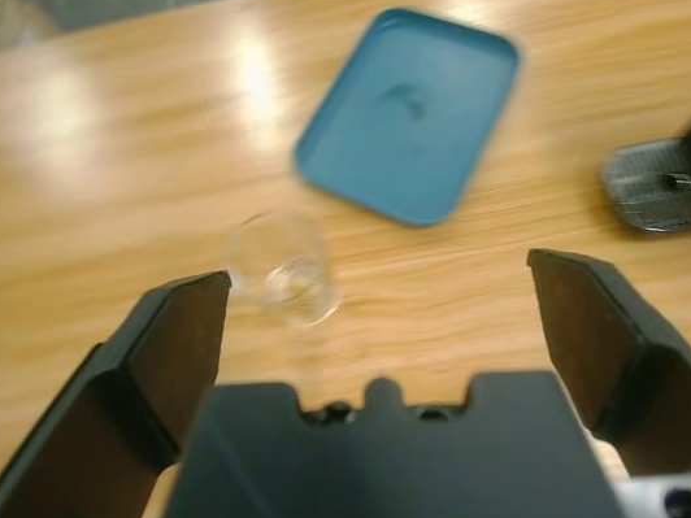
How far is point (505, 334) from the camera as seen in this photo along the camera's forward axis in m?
0.309

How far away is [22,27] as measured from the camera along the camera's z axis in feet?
3.343

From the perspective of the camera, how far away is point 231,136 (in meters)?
0.427

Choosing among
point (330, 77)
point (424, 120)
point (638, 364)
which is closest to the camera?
point (638, 364)

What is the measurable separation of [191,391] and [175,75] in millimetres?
471

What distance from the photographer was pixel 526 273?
12.84 inches

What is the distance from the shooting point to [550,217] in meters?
0.342

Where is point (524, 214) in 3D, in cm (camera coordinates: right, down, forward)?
(16.3, -4.0, 34.7)

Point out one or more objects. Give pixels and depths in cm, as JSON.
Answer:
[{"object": "cup", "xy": [282, 269], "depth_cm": 36.1}]

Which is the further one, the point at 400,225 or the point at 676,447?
the point at 400,225

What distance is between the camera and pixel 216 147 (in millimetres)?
425

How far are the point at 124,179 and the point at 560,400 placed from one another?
0.467m

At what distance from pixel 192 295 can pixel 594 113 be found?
1.389 ft

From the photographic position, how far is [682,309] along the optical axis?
0.965ft

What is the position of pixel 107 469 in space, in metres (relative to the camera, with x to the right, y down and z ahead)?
(-0.044, 0.039, 0.070)

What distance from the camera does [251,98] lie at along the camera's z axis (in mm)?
444

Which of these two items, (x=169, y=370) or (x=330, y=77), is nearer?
(x=169, y=370)

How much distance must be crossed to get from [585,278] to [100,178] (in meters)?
0.472
